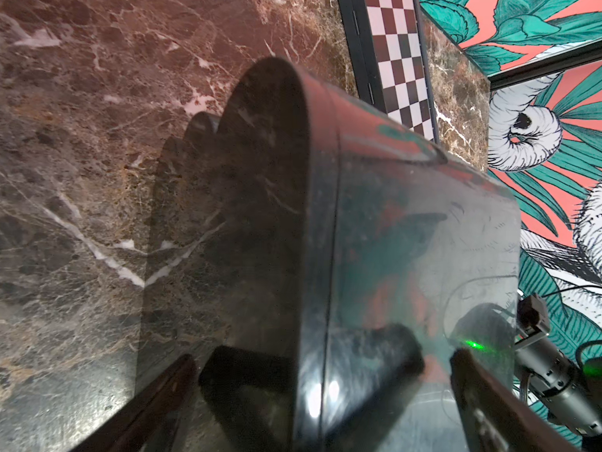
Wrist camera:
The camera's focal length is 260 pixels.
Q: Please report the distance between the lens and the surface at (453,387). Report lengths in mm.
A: 92 millimetres
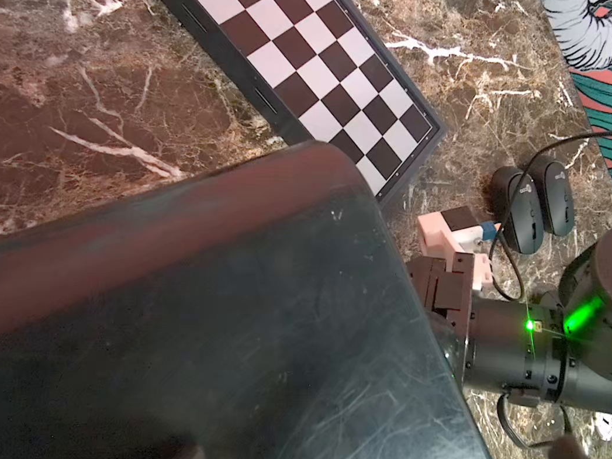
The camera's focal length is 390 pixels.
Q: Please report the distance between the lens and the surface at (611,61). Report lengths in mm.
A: 554 millimetres
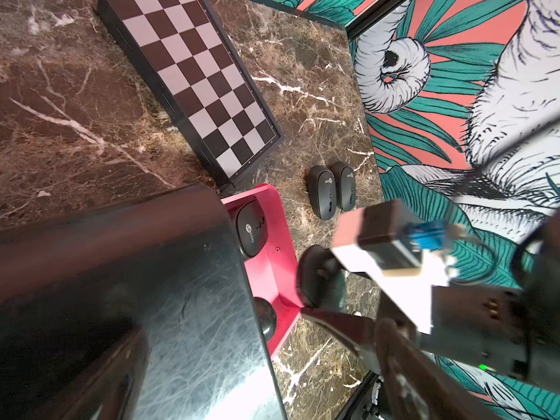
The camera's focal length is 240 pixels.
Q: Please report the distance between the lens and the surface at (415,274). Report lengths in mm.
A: 140 millimetres
